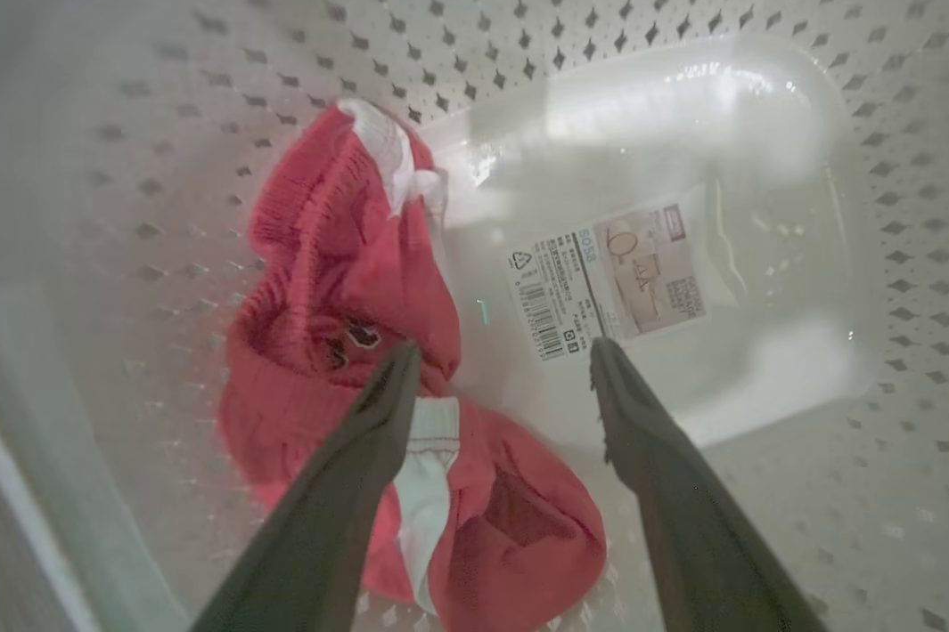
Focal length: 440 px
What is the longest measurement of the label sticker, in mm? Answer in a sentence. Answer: The estimate for the length of the label sticker is 90 millimeters.
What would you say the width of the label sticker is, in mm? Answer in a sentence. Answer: Measured across, the label sticker comes to 61 millimeters.
